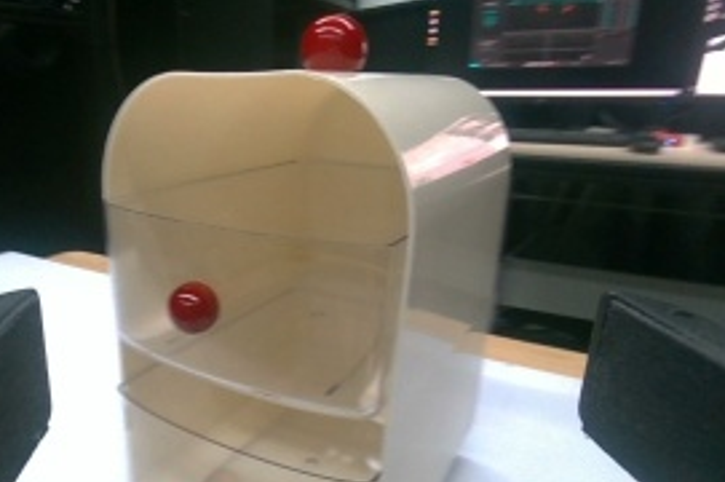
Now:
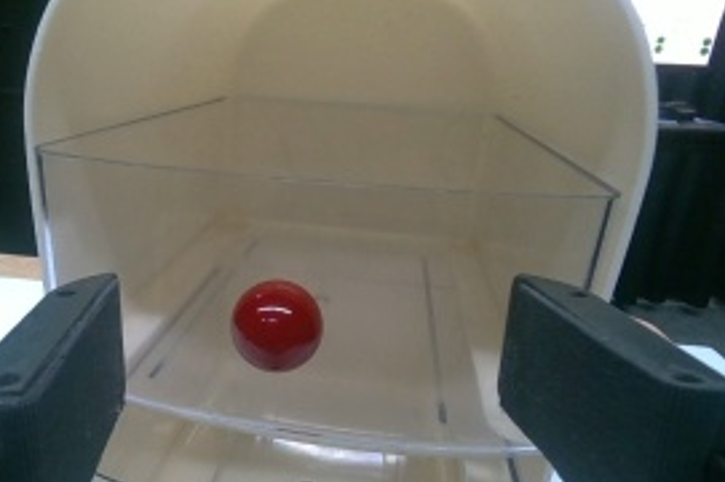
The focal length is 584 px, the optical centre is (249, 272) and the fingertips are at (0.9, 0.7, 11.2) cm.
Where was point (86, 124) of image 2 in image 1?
[149, 184]
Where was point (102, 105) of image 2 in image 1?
[163, 172]
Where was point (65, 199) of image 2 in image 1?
[129, 236]
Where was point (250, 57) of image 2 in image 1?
[316, 131]
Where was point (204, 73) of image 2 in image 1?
[269, 145]
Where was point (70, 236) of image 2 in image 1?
[130, 258]
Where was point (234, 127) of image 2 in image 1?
[302, 181]
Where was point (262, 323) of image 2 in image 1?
[180, 303]
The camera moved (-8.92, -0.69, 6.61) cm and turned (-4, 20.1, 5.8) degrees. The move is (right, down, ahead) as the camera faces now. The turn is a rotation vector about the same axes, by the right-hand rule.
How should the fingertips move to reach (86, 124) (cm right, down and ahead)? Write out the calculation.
Same point in image 1: (149, 184)
Lens distortion: small
With the camera's turn undone = (149, 184) rotated by (4, -20.1, -5.8) degrees = (-101, 150)
Disparity in x = -101 - 86 = -187 px
Pixels from centre = -101 - 249 = -350 px
Depth = (focal length * move right - pixels from centre * move ahead) / disparity = (584 * (-8.92) - (-350) * 6.61) / (-187) = (-5209.28 - (-2313.5)) / (-187) = -2895.78 / (-187) = 15.5 cm
Right of the camera = (x - centre x) * depth / focal length = (86 - 249) * 15.5 / 584 = -4.3 cm
Down from the camera = (y - centre y) * depth / focal length = (124 - 272) * 15.5 / 584 = -3.9 cm
Offset = (right, down, depth) - fingertips = (-4.3, -3.9, 15.5) - (0.9, 0.7, 11.2) = (-5.2, -4.6, 4.3) cm
Is that point where the fingertips would close? no
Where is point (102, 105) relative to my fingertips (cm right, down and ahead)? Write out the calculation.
Same point in image 1: (163, 172)
Lens distortion: small
With the camera's turn undone = (163, 172) rotated by (4, -20.1, -5.8) degrees = (-85, 135)
Disparity in x = -85 - 102 = -187 px
Pixels from centre = -85 - 249 = -334 px
Depth = (focal length * move right - pixels from centre * move ahead) / disparity = (584 * (-8.92) - (-334) * 6.61) / (-187) = (-5209.28 - (-2207.74)) / (-187) = -3001.54 / (-187) = 16.1 cm
Right of the camera = (x - centre x) * depth / focal length = (102 - 249) * 16.1 / 584 = -4.1 cm
Down from the camera = (y - centre y) * depth / focal length = (105 - 272) * 16.1 / 584 = -4.6 cm
Offset = (right, down, depth) - fingertips = (-4.1, -4.6, 16.1) - (0.9, 0.7, 11.2) = (-5.0, -5.3, 4.9) cm
Is that point where the fingertips would close? no
